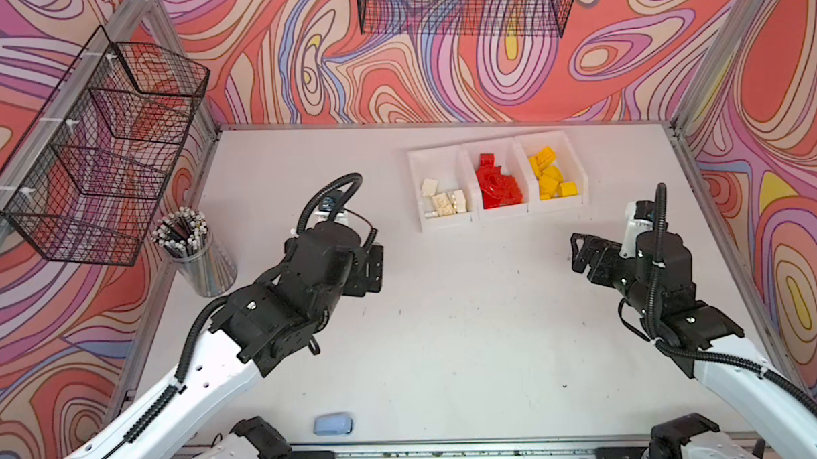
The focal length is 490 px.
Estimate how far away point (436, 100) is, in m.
1.245
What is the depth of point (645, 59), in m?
1.159
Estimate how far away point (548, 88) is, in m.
1.215
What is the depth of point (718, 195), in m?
1.141
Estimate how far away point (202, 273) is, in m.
0.890
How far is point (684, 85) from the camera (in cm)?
121.5
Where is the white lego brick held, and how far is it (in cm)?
(442, 204), 106.8 cm
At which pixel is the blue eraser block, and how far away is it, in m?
(324, 423), 0.783 m
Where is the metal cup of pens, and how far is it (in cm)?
(183, 234), 85.4 cm
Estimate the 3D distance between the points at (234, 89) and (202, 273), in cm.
49.8
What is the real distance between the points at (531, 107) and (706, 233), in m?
0.483
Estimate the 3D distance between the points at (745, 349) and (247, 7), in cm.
104.2
